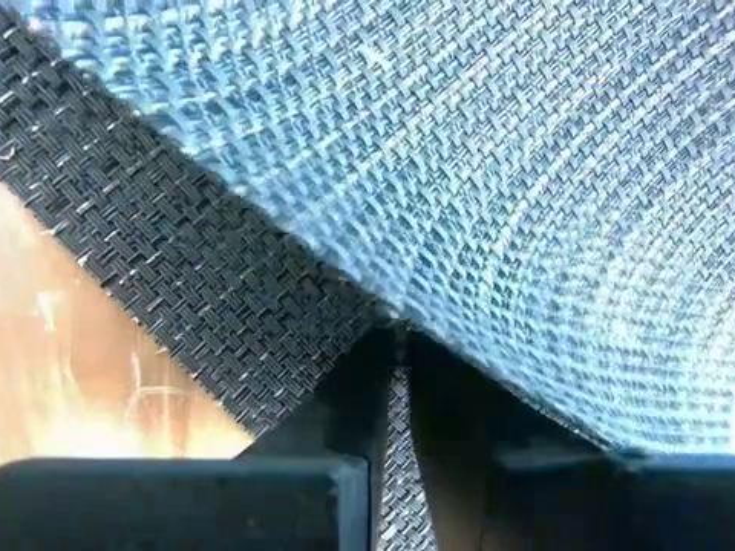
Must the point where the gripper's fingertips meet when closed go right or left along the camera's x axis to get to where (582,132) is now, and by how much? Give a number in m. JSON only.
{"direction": "right", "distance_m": 0.048}

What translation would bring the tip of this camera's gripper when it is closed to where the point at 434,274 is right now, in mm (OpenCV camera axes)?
(6, -19, 5)

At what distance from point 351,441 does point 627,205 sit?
0.112 metres

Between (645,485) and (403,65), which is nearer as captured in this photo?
(645,485)

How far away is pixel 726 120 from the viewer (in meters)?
0.144

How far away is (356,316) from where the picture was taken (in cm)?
10.7

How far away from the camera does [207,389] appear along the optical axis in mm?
98

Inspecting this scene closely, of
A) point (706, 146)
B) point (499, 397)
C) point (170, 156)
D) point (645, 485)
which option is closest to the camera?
point (645, 485)

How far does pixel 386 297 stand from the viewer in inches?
4.22

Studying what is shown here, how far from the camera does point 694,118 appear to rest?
14.2 cm

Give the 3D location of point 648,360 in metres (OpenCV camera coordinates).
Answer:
(0.076, 0.023, 0.134)

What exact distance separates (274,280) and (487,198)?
0.186ft

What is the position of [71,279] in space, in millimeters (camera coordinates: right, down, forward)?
(-55, 1, 91)

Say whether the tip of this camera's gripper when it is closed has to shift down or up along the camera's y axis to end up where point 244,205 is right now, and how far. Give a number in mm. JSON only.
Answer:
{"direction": "up", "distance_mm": 33}

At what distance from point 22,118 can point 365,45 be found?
0.234 feet

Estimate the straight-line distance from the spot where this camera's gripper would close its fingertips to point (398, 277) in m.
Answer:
0.019

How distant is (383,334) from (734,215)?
119 mm

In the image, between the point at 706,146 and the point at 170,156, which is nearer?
the point at 170,156

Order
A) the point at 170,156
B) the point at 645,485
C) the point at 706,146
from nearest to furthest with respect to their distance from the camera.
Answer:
the point at 645,485
the point at 170,156
the point at 706,146

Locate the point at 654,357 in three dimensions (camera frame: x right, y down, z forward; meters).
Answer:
(0.079, 0.022, 0.135)

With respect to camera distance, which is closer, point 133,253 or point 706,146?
point 133,253

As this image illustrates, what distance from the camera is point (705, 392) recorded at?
140mm

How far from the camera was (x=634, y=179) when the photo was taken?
0.446ft

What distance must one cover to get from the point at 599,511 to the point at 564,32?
12.9cm

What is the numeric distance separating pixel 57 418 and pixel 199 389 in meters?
0.026

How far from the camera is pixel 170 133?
0.094m

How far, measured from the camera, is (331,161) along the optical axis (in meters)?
0.111
